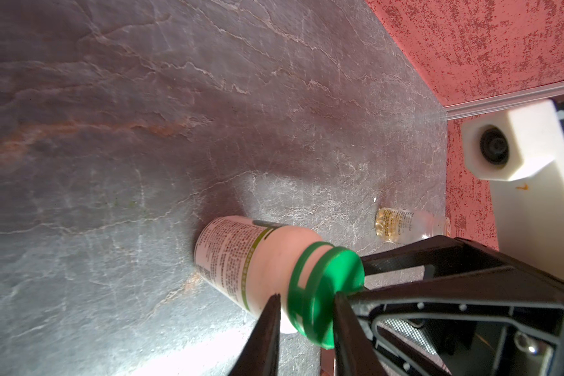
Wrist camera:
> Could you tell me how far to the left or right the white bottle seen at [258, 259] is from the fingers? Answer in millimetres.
24 mm left
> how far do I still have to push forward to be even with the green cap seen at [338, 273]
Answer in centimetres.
0.9 cm
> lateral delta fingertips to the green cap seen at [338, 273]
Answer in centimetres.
1.5 cm right
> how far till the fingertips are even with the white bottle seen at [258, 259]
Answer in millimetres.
22 mm
